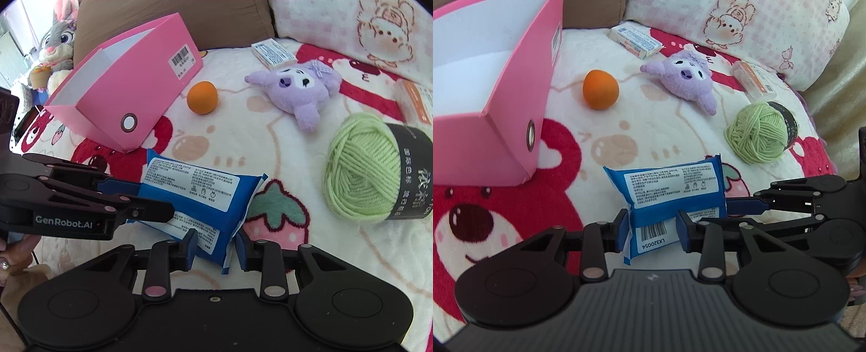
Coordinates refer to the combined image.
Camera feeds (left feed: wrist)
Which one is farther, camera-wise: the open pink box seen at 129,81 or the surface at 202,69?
the surface at 202,69
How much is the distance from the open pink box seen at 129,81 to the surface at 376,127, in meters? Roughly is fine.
~0.24 m
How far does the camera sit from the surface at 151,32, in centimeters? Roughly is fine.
~19 cm
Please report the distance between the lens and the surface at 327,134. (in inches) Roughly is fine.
~7 in
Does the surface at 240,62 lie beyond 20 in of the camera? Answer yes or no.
no
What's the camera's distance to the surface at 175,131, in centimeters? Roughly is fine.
~25 cm
